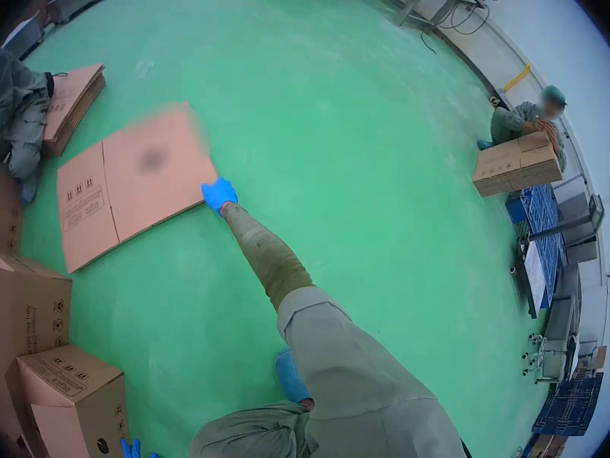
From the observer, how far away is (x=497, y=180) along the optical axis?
1.00m

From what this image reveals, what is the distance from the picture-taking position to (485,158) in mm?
1142

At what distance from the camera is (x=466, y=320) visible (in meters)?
0.87

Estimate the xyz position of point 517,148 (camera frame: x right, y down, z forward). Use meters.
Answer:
(1.365, -0.536, 0.971)

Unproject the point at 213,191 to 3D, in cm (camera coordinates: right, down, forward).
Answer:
(-23.2, -9.6, 56.4)

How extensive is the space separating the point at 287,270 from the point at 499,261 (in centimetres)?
139.8

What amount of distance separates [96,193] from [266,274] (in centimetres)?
62.9

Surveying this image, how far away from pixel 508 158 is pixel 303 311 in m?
1.51

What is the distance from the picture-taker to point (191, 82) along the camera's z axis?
3.042 ft

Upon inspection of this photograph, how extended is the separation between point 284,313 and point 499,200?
70.05 inches

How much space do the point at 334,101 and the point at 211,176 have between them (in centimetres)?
88.4

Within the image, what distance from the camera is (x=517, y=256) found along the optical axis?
3.744ft

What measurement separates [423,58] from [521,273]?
197.9cm

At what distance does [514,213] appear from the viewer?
128.3 centimetres

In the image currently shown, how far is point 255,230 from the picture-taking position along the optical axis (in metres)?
0.44

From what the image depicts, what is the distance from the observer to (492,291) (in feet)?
3.15

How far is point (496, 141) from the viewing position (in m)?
1.22

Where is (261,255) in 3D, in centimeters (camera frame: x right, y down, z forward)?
(-7.7, 4.6, 40.6)
